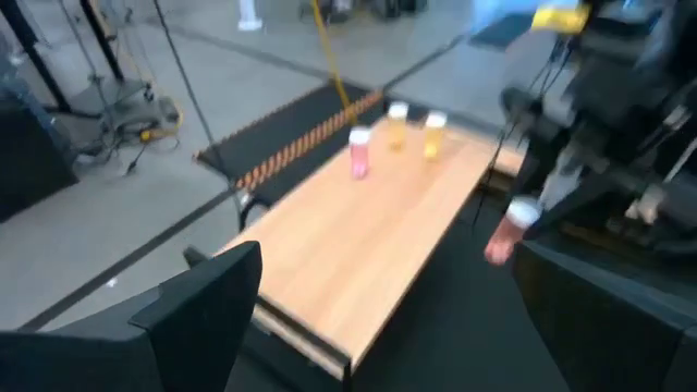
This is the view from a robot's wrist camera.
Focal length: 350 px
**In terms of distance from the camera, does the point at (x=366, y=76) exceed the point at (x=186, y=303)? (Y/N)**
Y

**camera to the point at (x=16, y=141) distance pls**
approximately 1.783 metres

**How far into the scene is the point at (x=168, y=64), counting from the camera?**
approximately 3.397 metres

